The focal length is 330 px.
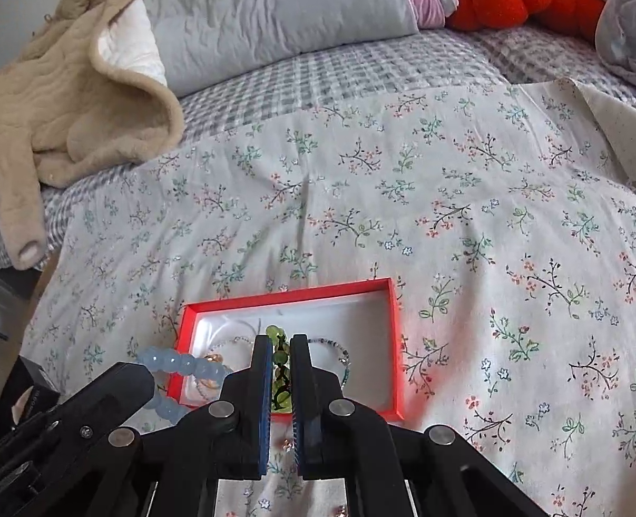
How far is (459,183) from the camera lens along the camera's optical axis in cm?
34.1

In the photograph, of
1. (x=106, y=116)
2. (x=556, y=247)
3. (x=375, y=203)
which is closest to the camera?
(x=556, y=247)

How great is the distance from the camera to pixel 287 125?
1.431 ft

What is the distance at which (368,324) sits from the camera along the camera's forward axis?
0.733ft

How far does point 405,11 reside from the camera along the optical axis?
486mm

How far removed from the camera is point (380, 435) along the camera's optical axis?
0.067 m

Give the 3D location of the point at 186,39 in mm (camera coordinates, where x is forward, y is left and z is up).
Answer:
(586, 290, 515)

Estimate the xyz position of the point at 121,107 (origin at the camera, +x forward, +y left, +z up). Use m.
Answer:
(0.635, 0.476, 0.383)

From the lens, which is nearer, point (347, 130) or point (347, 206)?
point (347, 206)

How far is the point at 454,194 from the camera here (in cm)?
32.8

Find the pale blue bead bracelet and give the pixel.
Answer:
[179,364]

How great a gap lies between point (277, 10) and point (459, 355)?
0.677 meters

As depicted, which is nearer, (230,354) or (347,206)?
(230,354)

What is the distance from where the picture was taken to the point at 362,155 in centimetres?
40.7

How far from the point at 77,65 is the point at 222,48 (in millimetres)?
520

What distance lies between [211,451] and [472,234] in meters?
0.286

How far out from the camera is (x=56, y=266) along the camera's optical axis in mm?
551

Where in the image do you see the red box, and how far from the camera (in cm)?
(393, 347), 19.3 cm

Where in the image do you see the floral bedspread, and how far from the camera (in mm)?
[503,234], 272 mm

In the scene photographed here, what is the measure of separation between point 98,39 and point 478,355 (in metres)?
0.953
